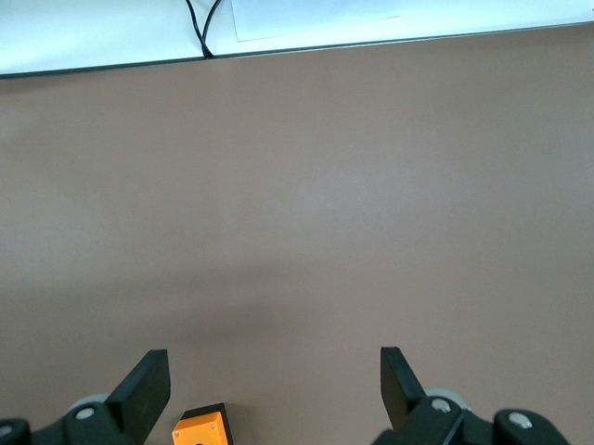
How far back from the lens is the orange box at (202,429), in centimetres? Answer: ~55.6 cm
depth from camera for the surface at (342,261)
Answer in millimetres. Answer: ~619 mm
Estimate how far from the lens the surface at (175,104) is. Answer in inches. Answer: ~24.6 in
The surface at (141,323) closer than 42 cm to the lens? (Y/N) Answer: N
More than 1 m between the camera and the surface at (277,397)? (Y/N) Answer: N
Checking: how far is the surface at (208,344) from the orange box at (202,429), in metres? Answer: ~0.129 m
